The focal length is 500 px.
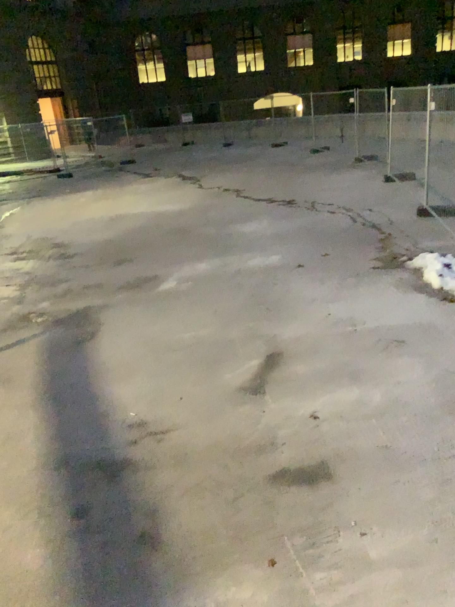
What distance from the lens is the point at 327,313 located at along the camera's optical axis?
4918 mm

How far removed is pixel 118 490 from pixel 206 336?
1952 mm

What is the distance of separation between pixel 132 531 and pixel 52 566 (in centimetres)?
43

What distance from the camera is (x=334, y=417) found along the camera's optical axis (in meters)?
3.48

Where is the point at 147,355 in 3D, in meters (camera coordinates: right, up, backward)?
(-0.72, -0.53, -4.56)

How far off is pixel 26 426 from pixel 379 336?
9.70 ft

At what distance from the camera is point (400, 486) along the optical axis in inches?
113

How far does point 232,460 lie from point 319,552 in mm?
834

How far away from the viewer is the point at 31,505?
3.02m

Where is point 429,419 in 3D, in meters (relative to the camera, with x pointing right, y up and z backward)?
(1.35, -0.82, -3.36)

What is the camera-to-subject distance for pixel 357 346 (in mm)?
4297

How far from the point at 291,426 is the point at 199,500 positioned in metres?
0.85

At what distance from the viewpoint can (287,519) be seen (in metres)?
2.75

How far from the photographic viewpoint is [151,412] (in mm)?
3766

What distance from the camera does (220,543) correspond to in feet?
8.70

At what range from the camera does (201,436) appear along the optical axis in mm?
3457

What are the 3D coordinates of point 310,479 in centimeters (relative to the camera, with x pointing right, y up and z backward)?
(50, -108, -299)

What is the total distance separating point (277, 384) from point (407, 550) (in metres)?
1.62
